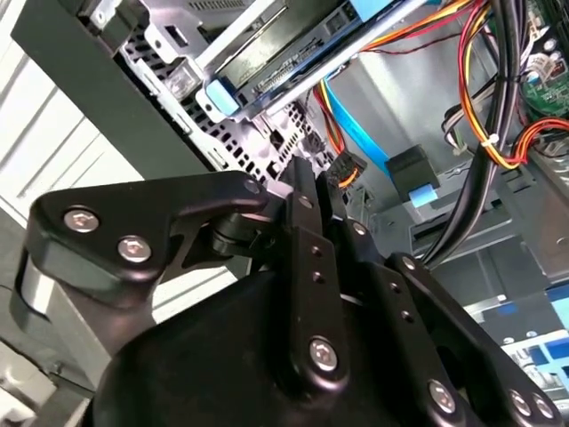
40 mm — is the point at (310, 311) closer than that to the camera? no
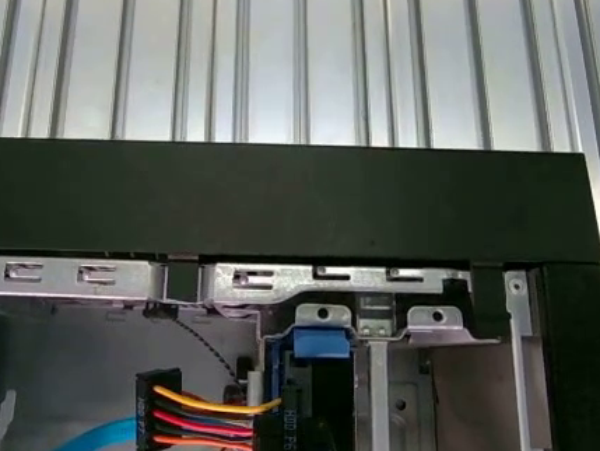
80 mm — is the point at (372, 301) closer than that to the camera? no
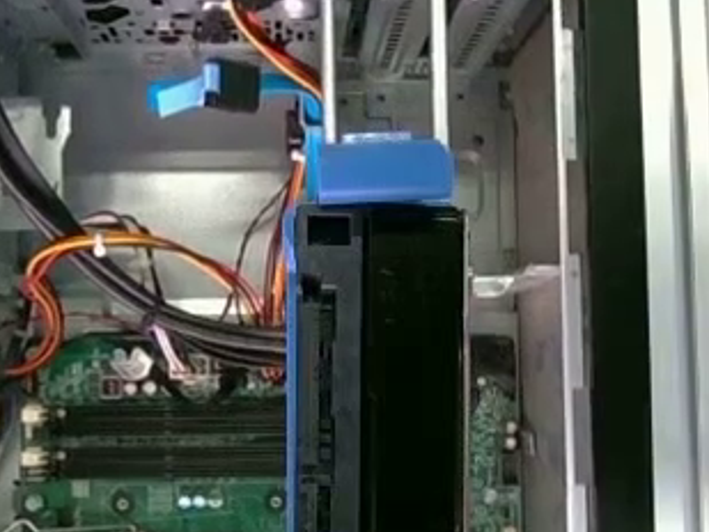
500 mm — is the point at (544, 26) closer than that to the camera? yes
